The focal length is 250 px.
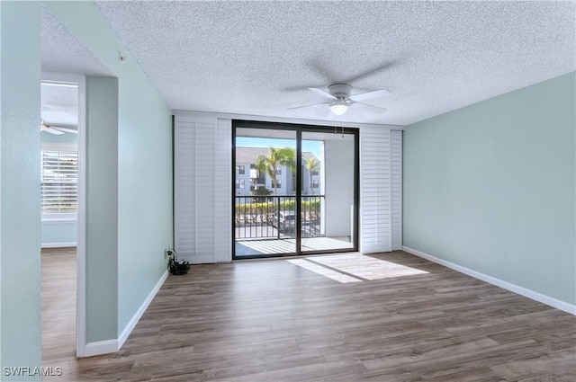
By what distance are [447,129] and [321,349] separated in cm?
375

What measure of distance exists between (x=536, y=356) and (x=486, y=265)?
1725 millimetres

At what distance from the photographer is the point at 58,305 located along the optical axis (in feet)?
8.91

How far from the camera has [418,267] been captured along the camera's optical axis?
13.3ft

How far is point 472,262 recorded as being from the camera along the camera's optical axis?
367cm

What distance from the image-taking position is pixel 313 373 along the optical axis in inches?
69.4

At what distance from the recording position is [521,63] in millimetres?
2414

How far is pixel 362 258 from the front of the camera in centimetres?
457

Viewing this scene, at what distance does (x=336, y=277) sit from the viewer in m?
3.62

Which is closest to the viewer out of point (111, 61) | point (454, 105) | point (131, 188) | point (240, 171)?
point (111, 61)

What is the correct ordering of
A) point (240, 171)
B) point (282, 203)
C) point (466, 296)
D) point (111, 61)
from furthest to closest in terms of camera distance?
1. point (282, 203)
2. point (240, 171)
3. point (466, 296)
4. point (111, 61)

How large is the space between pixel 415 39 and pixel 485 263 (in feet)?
10.3

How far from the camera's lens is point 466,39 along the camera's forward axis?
6.61 feet

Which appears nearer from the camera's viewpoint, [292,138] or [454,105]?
[454,105]

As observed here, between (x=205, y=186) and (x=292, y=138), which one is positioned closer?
(x=205, y=186)

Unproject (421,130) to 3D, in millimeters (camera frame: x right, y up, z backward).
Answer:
(2395, 1081, -4566)

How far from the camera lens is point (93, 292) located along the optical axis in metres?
1.92

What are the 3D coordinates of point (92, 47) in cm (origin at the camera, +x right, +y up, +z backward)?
(-124, 91, -161)

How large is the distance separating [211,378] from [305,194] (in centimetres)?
411

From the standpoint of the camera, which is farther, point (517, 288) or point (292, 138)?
point (292, 138)

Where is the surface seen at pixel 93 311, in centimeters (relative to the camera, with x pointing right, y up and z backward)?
(-148, -91, -193)

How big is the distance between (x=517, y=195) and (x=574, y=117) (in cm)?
95

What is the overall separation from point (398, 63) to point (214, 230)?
11.1 feet
